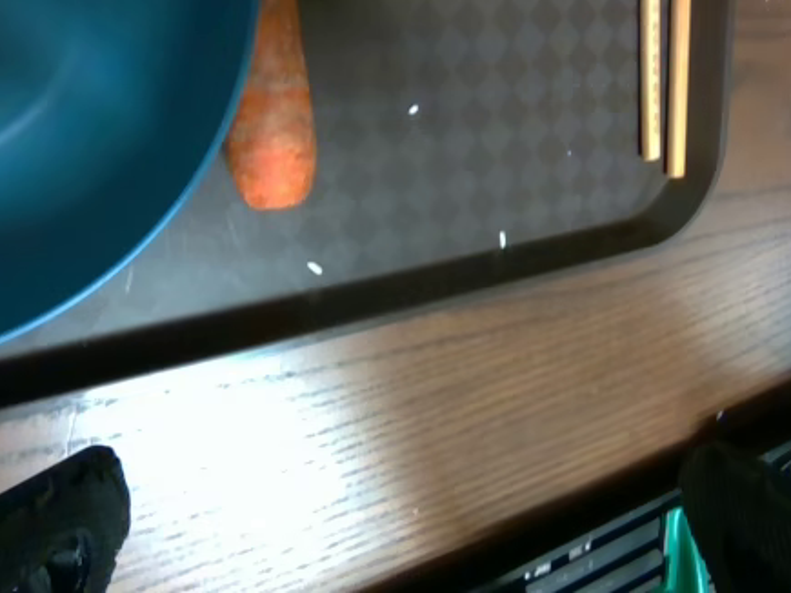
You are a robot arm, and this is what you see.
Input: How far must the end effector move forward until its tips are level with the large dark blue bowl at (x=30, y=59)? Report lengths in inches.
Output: 4.2 in
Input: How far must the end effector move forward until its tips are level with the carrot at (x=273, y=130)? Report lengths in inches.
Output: 4.1 in
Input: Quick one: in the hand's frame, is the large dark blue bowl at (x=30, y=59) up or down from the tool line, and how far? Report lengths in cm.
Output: up: 5.2 cm
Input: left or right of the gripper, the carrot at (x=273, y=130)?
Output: left
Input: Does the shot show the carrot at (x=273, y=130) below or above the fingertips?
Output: above
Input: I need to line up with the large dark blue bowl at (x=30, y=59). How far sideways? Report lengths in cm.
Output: left: 10.6 cm
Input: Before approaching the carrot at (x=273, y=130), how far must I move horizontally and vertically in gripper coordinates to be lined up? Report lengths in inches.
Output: left: 1.5 in / up: 1.2 in
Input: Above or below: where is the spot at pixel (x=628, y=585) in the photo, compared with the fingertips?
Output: below
